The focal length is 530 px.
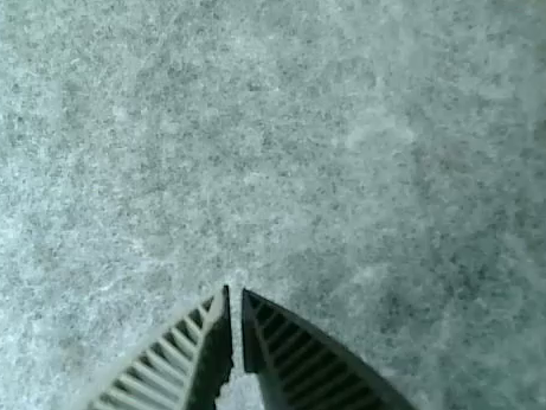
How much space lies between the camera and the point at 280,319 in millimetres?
113

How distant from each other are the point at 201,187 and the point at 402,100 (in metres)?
0.062

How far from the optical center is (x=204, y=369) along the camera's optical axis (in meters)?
0.099

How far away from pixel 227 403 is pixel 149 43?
0.112m

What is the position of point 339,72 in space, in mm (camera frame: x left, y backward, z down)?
(-19, -153, -37)

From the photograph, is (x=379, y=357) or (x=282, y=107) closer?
(x=379, y=357)

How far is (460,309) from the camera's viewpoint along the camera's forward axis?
0.432 ft

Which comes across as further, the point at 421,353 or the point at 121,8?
the point at 121,8

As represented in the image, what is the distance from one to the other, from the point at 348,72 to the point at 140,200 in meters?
0.072

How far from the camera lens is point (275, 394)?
0.303 feet

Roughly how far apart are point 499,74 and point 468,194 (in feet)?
0.109

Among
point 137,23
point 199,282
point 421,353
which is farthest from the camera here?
point 137,23

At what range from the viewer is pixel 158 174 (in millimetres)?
163

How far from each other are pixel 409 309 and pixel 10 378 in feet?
0.395

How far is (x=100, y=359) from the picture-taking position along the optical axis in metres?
0.155

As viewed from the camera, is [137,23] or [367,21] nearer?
[367,21]

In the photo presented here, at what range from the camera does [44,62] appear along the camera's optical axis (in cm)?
18.2

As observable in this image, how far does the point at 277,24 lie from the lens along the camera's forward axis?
6.38 inches

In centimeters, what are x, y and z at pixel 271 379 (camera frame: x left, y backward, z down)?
(0.0, -9.5, 3.2)

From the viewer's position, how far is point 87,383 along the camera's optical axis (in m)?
0.154

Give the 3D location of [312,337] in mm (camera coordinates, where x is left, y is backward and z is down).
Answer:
(-8, -105, 26)

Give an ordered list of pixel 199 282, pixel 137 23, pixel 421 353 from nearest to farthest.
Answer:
pixel 421 353
pixel 199 282
pixel 137 23

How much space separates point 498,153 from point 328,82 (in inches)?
1.97
